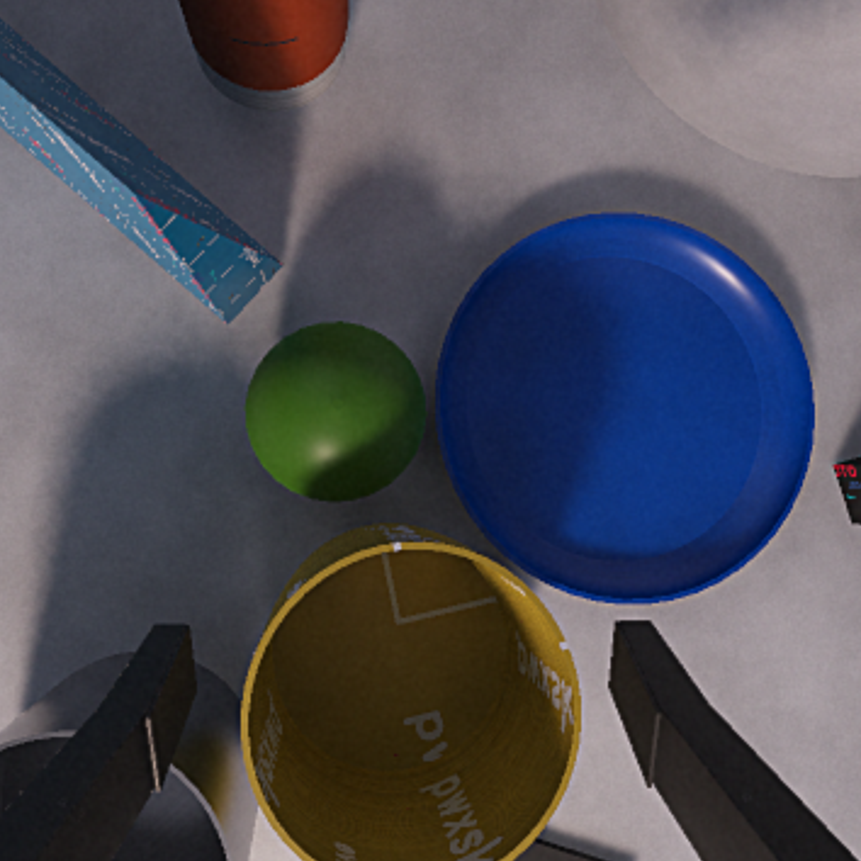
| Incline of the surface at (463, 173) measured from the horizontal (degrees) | 0 |
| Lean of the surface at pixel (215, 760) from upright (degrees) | 0 |
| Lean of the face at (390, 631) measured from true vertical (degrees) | 90 |
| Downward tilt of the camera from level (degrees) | 81 |
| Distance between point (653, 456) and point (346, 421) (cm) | 12.5 |
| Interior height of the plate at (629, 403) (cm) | 1.1 |
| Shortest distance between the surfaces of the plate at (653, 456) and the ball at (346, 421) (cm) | 0.8 |
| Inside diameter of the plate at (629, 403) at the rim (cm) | 13.4 |
